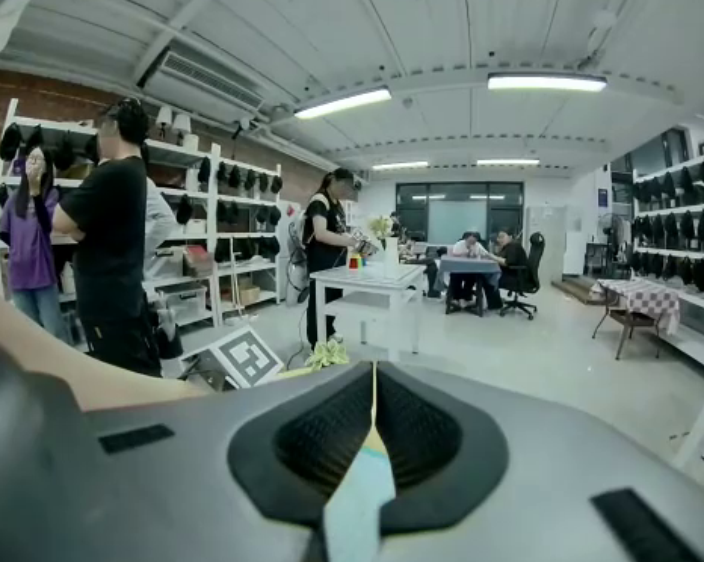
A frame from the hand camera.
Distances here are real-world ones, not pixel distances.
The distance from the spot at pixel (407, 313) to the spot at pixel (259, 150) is 3.47 m.
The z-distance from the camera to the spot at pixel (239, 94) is 2.07 m.
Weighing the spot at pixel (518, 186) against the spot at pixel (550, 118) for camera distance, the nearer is the spot at pixel (550, 118).
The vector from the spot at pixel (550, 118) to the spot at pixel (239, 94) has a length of 4.38 m.
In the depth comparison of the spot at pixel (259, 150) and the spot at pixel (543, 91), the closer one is the spot at pixel (543, 91).
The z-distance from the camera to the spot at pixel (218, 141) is 2.71 m.
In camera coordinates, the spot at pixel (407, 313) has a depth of 2.93 m.
